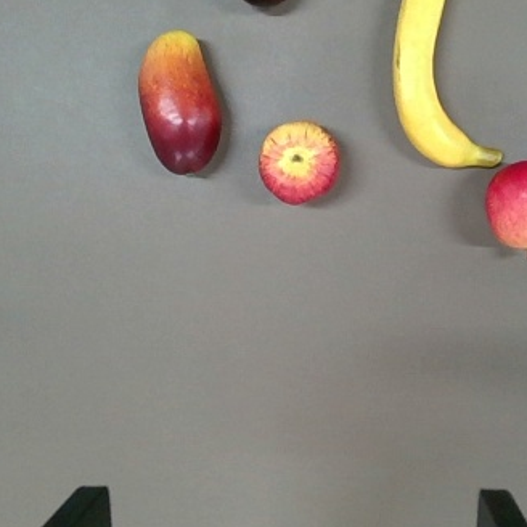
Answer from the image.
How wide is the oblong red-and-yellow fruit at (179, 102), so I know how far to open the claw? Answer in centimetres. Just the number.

6.6

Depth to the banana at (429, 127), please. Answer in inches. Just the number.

21.3

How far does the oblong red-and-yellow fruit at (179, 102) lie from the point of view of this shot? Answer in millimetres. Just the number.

526

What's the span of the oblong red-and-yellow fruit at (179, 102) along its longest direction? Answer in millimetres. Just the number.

118

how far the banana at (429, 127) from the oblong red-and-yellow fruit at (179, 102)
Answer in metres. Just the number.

0.215

